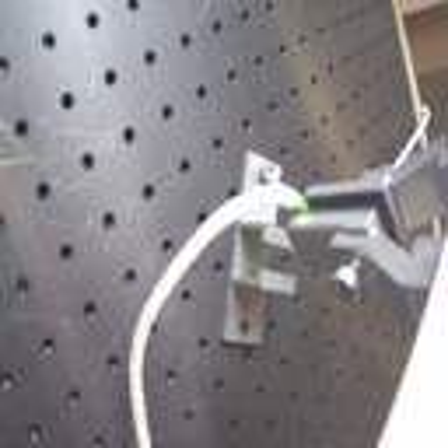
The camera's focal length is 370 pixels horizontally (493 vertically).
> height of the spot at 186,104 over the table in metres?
0.000 m
